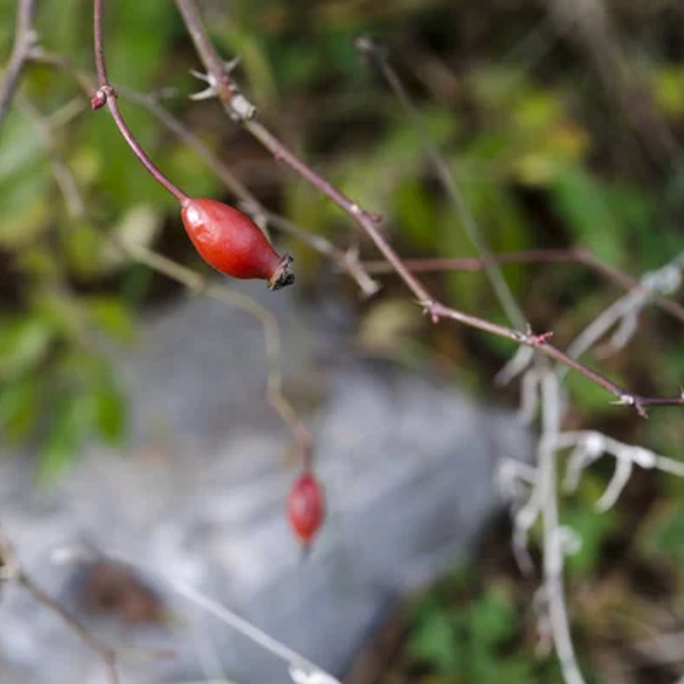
From the viewpoint of this photo, the ripe red berry at [233, 243] is 0.236 meters away.
The segment joining the surface at [33, 178] and the ripe red berry at [233, 243] has a length of 0.211 meters.
Looking at the surface at [33, 178] and the surface at [305, 519], what sits nearer the lens is the surface at [305, 519].
The depth of the surface at [66, 429] is 0.444 meters.
